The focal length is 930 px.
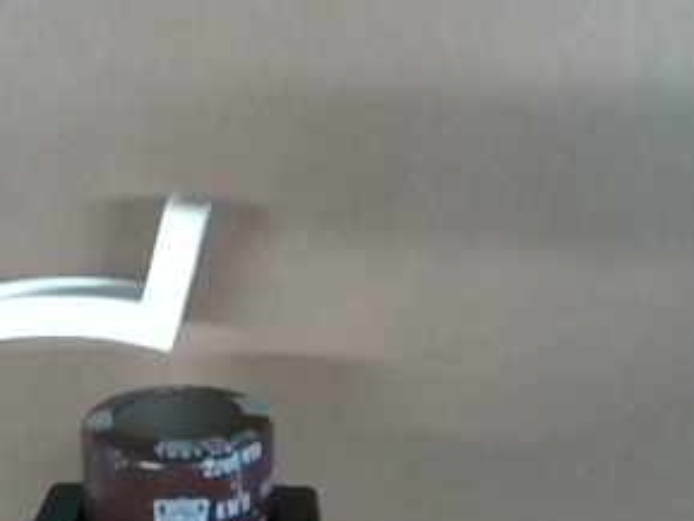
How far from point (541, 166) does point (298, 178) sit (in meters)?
0.05

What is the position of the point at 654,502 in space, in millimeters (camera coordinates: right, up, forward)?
(64, -51, 206)

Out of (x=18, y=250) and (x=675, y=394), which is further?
(x=675, y=394)

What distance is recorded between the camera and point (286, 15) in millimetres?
178

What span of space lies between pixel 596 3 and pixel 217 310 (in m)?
0.10

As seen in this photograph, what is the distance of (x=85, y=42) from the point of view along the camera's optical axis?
174 mm

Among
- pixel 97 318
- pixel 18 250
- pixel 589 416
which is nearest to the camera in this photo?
pixel 97 318

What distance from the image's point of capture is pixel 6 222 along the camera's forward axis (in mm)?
178

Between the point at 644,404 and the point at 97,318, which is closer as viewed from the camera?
the point at 97,318

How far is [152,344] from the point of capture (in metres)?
0.16

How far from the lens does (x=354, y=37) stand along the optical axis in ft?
0.59

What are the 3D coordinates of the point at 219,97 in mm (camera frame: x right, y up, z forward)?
(-25, 32, 179)

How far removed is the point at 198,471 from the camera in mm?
131

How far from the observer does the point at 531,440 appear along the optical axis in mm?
200

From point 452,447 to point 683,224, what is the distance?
65mm

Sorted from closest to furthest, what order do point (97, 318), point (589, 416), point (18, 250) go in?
point (97, 318) → point (18, 250) → point (589, 416)

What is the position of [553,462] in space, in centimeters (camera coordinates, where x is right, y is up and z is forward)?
(4.2, -4.2, 20.2)

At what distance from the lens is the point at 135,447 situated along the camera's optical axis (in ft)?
0.43

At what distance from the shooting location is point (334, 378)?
19.3 cm

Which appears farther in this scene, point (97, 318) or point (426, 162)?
point (426, 162)

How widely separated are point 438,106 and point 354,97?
0.02 meters

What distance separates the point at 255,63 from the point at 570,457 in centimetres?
10.4
